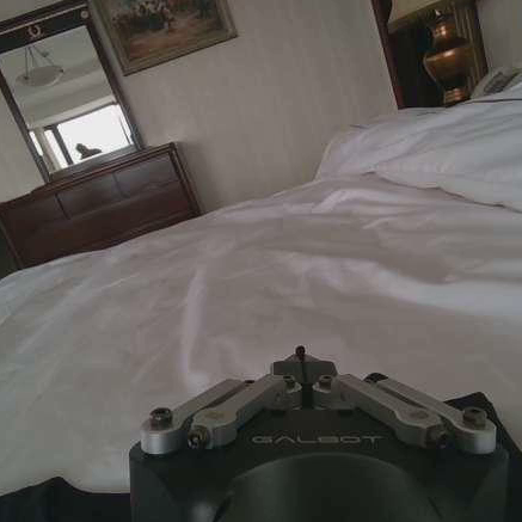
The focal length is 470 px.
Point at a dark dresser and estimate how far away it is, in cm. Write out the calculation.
Location: (96, 209)
Edge pixels: (6, 239), (187, 177)
Apparent size = √((187 − 6)² + (239 − 177)²) = 191 px
Actual size ≈ 113.5 cm
Distance from the camera = focal length × actual size / apparent size = 470 × 113.5 / 191 = 279.3 cm
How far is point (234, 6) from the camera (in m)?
3.067
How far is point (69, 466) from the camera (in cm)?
38.3
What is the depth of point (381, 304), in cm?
48.2
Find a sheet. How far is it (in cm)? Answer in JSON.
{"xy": [454, 296], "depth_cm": 43.1}
